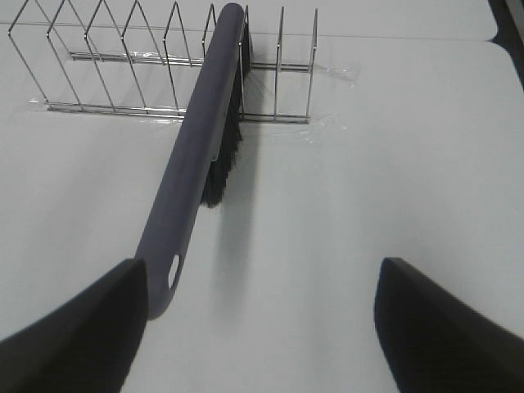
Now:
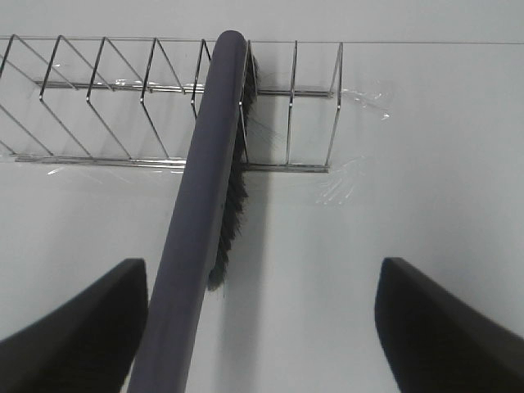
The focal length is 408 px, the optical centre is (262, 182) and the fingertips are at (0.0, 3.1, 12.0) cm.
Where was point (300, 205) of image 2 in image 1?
[285, 147]
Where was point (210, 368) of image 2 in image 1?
[209, 266]
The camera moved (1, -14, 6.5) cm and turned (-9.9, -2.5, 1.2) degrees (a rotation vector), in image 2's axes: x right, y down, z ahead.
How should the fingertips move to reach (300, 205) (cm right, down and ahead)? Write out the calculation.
Match in image 1: (285, 147)
Lens distortion: small
Corrected for the turn = (285, 147) rotated by (9.9, 2.5, -1.2) degrees = (302, 73)
Shift in y = 73 - 205 = -132 px
Pixels from centre = 73 - 182 = -109 px
Depth = (focal length × move down - pixels from centre × move ahead) / shift = (408 × (-14) - (-109) × 6.5) / (-132) = (-5712 - (-708.5)) / (-132) = -5003.5 / (-132) = 37.9 cm
Right of the camera = (x - centre x) × depth / focal length = (300 - 262) × 37.9 / 408 = 3.5 cm
Down from the camera = (y - centre y) × depth / focal length = (205 - 182) × 37.9 / 408 = 2.1 cm
From the fingertips = (right, down, depth) - fingertips = (3.5, 2.1, 37.9) - (0.0, 3.1, 12.0) = (3.5, -1.0, 25.9) cm
If I closed now, would that point be between the fingertips? no
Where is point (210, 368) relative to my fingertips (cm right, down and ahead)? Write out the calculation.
Match in image 1: (209, 266)
Lens distortion: small
Corrected for the turn = (209, 266) rotated by (9.9, 2.5, -1.2) degrees = (229, 195)
Shift in y = 195 - 368 = -173 px
Pixels from centre = 195 - 182 = 13 px
Depth = (focal length × move down - pixels from centre × move ahead) / shift = (408 × (-14) - 13 × 6.5) / (-173) = (-5712 - 84.5) / (-173) = -5796.5 / (-173) = 33.5 cm
Right of the camera ≈ -4.2 cm
Down from the camera ≈ 15.1 cm
From the fingertips = (right, down, depth) - fingertips = (-4.2, 15.1, 33.5) - (0.0, 3.1, 12.0) = (-4.2, 12.0, 21.5) cm
If I closed now, would that point be between the fingertips? no
